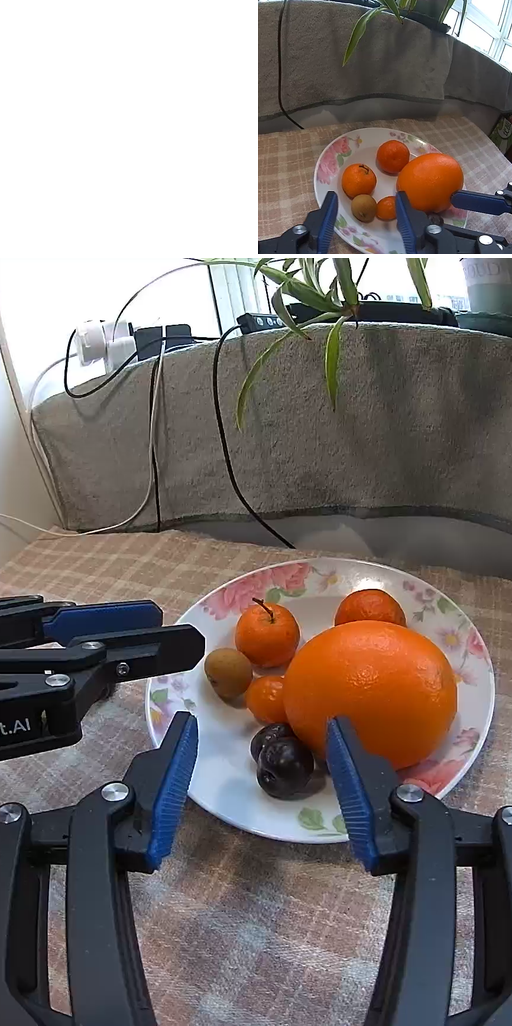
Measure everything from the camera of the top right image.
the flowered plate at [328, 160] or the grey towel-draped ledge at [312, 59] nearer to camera The flowered plate, I think.
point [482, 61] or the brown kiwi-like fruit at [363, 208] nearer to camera The brown kiwi-like fruit at [363, 208], I think.
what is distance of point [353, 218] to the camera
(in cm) Close to 14.9 cm.
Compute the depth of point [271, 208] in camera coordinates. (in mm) I'd estimate 142 mm.
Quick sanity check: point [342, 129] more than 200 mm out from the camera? Yep
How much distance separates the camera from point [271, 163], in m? Estimated at 0.187 m.
